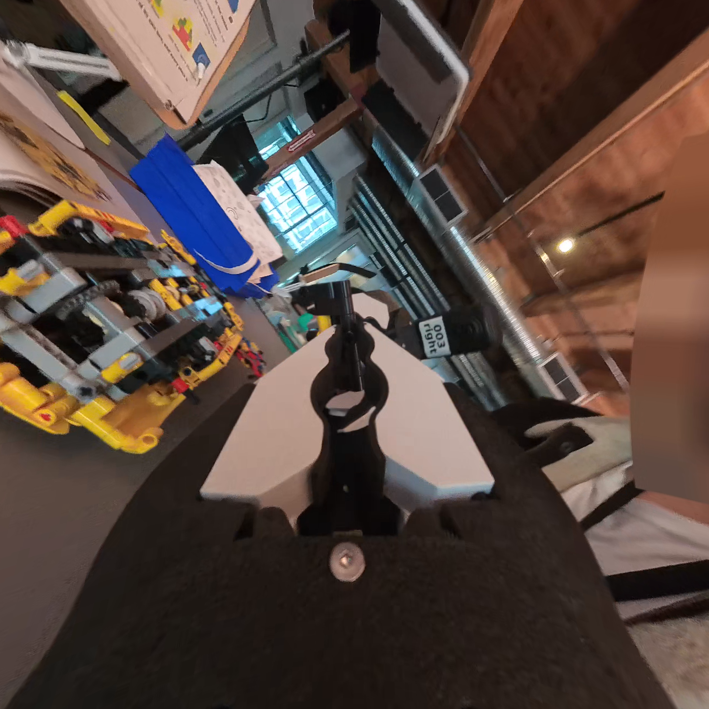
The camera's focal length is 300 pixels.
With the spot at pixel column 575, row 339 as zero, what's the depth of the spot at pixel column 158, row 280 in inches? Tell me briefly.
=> Close to -149.9 inches.
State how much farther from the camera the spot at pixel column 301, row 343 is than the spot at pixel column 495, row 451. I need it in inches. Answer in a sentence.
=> The spot at pixel column 301, row 343 is farther by 42.5 inches.
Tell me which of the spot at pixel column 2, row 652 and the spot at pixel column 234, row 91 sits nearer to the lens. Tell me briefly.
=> Should be the spot at pixel column 2, row 652.
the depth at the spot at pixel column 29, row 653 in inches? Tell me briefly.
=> Roughly 3.9 inches.
